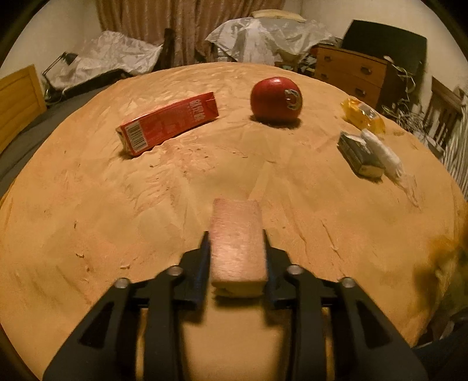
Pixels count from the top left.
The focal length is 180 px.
As the camera sees it, on which side, left or right, is the brown sponge block seen at [237, 266] free to be touched without a sideways swipe also catching the yellow wrapper?
Left.
If an editor dragged the two together until they overlapped, respecting occlusion by depth, which of the brown sponge block seen at [237, 266] or the yellow wrapper would get covered?
The yellow wrapper.
Using top-left origin pixel coordinates, which of the brown sponge block seen at [237, 266] or the yellow wrapper has the minimum vertical coordinate?
The yellow wrapper.
A vertical line starts at the photo's centre and slides sideways. To reach a side edge without ever crossing the red box seen at [146, 131], which way should it slide, right or left?
Right.
The brown sponge block seen at [237, 266] is not as close as the yellow wrapper to which side edge of the photo, left or right?
Right.
If this were one lens of a stereo pair, which would show the larger disparity between left and right images: the yellow wrapper or the brown sponge block seen at [237, 266]?
The brown sponge block.
